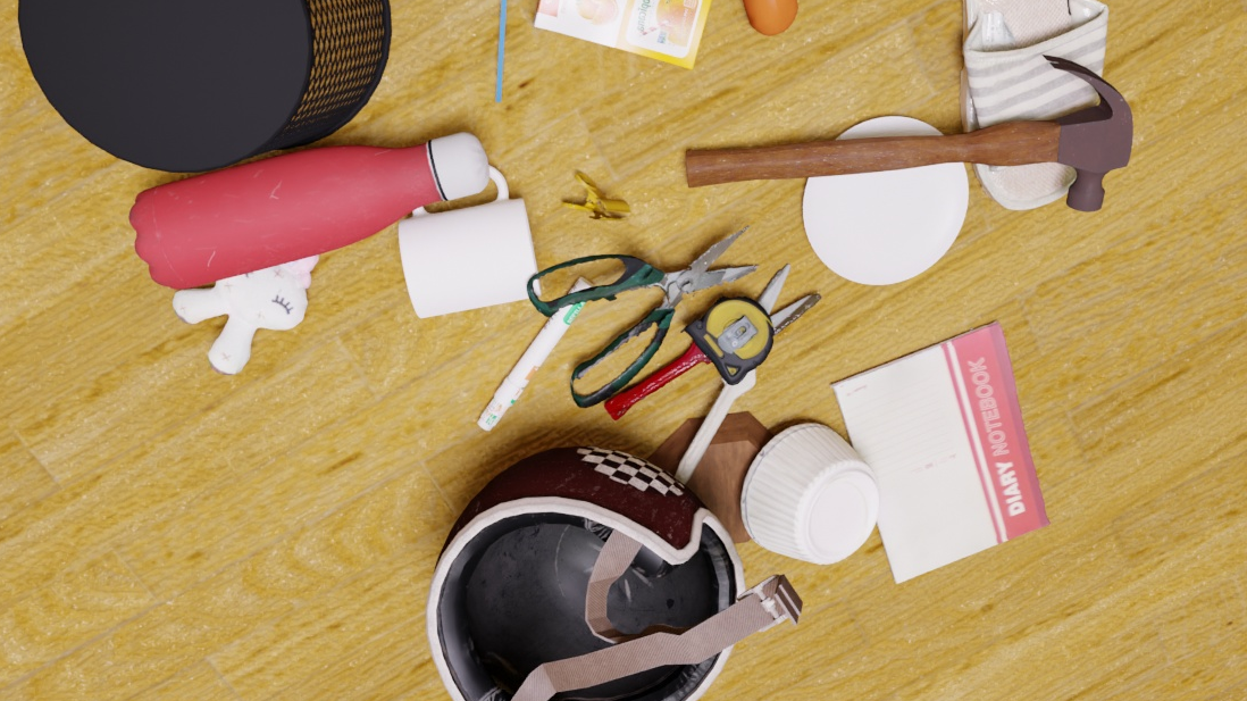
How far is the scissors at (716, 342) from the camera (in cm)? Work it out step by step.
Edges: (787, 265), (684, 483)
Real span across the line of sight: about 19.5 cm
Span in pixels = sqrt((787 - 684)^2 + (483 - 265)^2) = 241 px
Focal length: about 1040 px
Depth = focal length * real span / span in pixels = 1040 * 19.5 / 241 = 84.1 cm
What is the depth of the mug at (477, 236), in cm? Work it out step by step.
Edges: (489, 166), (514, 301)
Real span across the line of sight: about 10.1 cm
Span in pixels = sqrt((514 - 489)^2 + (301 - 166)^2) = 137 px
Depth = focal length * real span / span in pixels = 1040 * 10.1 / 137 = 76.7 cm
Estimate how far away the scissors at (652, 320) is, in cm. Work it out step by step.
Edges: (545, 316), (743, 229)
Real span across the line of sight: about 16.9 cm
Span in pixels = sqrt((743 - 545)^2 + (316 - 229)^2) = 216 px
Depth = focal length * real span / span in pixels = 1040 * 16.9 / 216 = 81.4 cm
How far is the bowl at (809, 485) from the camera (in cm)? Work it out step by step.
Edges: (811, 422), (811, 563)
Real span across the line of sight: about 11.5 cm
Span in pixels = 563 - 422 = 141 px
Depth = focal length * real span / span in pixels = 1040 * 11.5 / 141 = 84.8 cm
